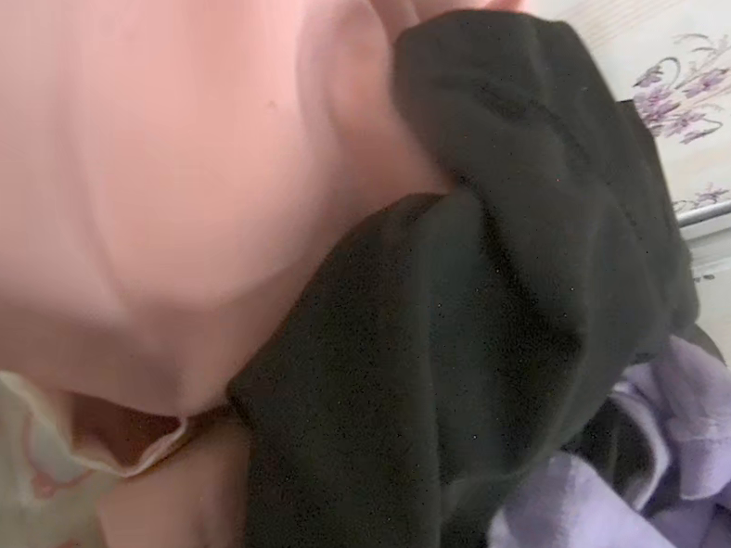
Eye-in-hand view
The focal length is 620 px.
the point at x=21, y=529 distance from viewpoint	11.8 centimeters
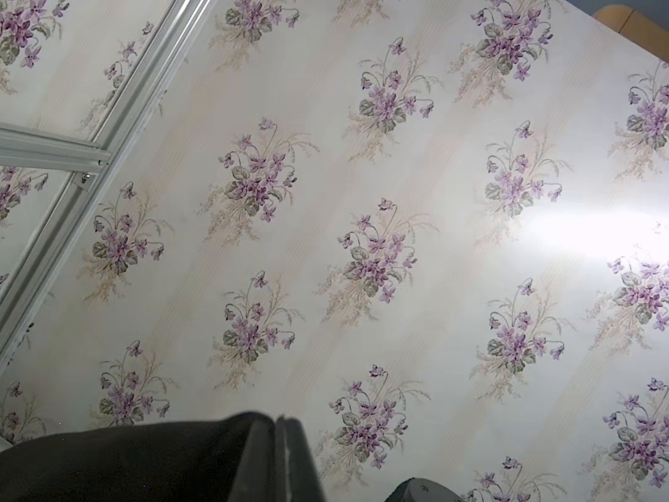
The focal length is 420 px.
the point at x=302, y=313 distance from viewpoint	64.2 centimeters
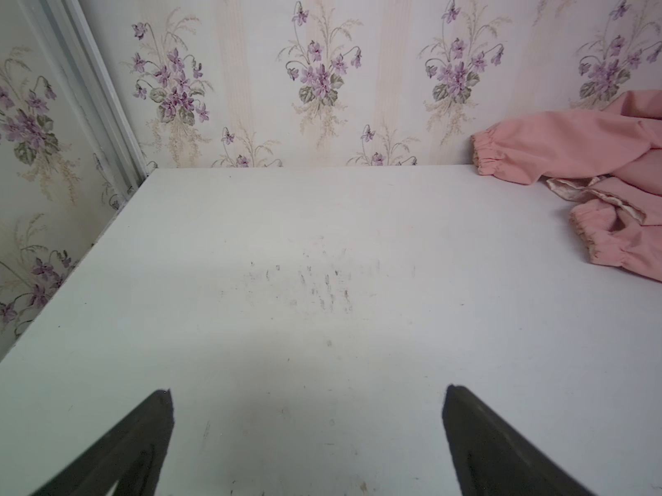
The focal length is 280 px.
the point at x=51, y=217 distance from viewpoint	32.5 centimeters
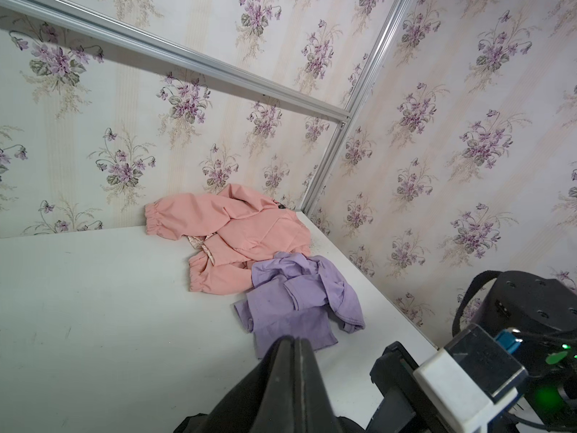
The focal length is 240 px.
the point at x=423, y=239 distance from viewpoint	76.5 centimeters
